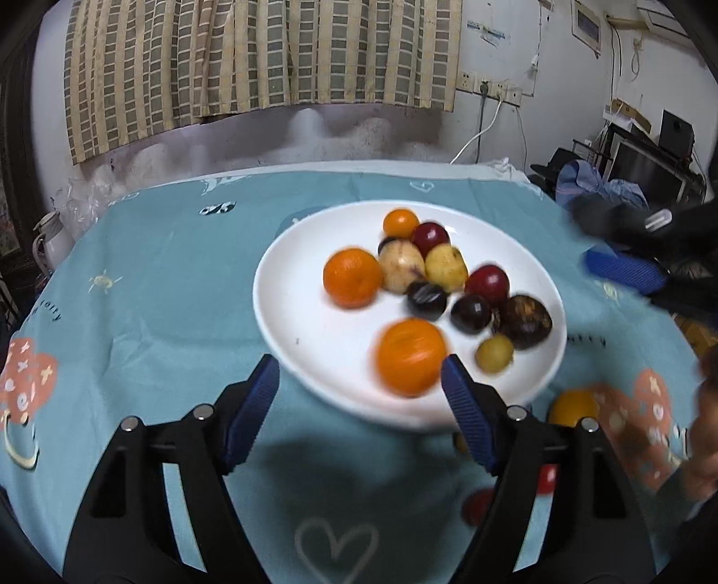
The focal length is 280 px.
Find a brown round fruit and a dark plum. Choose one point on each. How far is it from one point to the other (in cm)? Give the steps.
Brown round fruit: pixel (527, 321), depth ≈ 17.1 cm
Dark plum: pixel (470, 313), depth ≈ 18.4 cm
Offset across the image ≈ 4.3 cm
Depth offset = 18.4 - 17.1 = 1.3 cm
Distance = √(offset across the image² + depth offset²) = √(4.3² + 1.3²) = 4.5 cm
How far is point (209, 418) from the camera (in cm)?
6.7
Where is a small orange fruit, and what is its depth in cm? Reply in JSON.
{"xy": [400, 223], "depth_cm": 26.5}
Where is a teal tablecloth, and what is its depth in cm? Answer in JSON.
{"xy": [157, 279], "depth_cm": 22.8}
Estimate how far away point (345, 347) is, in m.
0.188
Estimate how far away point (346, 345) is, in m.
0.190
